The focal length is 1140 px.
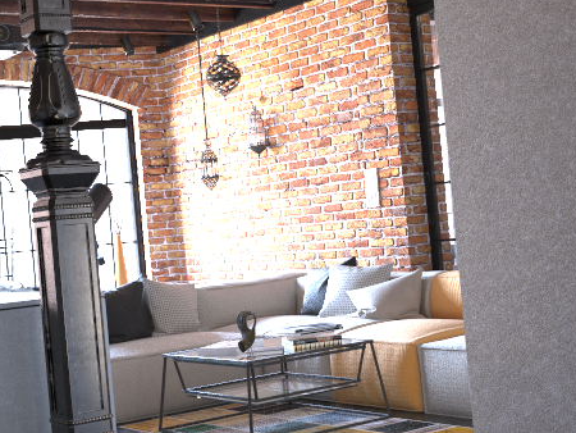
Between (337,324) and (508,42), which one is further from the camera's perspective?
(337,324)

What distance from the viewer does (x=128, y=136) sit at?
390 inches

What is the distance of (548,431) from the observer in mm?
1859

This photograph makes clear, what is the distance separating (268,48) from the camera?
8.51 m

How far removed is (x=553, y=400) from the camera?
185cm

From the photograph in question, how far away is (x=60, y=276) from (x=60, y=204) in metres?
0.22

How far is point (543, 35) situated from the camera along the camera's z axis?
1.81m

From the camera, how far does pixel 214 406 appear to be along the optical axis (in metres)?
6.57

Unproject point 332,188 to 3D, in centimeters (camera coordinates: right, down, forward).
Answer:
(31, -19, 801)

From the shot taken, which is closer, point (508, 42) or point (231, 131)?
point (508, 42)

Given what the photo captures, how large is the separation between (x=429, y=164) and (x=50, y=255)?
4.34 m

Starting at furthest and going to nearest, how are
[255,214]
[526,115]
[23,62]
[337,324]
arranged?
[23,62] → [255,214] → [337,324] → [526,115]

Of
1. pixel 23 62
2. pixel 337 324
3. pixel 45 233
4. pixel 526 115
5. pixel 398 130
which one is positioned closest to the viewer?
pixel 526 115

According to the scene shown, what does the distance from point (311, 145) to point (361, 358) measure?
2.84 meters

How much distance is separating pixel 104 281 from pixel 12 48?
134ft

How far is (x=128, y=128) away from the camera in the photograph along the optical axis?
32.5 feet

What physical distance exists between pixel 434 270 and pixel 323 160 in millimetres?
1179

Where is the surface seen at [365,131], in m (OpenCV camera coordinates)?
(0.52, -0.58, 7.68)

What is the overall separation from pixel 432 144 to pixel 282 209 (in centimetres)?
150

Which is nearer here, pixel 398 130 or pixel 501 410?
pixel 501 410

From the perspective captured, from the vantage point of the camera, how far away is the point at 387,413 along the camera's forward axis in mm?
5861

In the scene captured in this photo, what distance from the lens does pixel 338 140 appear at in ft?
26.0

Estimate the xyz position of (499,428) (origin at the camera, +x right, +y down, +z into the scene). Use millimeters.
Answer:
(361, 361, 1946)
